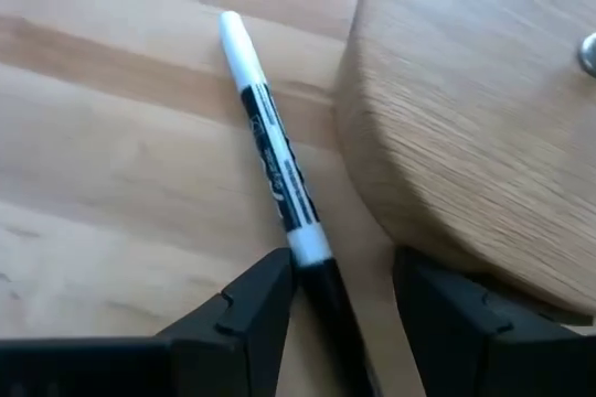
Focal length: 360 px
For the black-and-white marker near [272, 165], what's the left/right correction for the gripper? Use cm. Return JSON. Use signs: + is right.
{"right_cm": -2.2}
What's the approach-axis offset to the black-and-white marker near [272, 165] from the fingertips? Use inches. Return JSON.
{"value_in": 0.3}
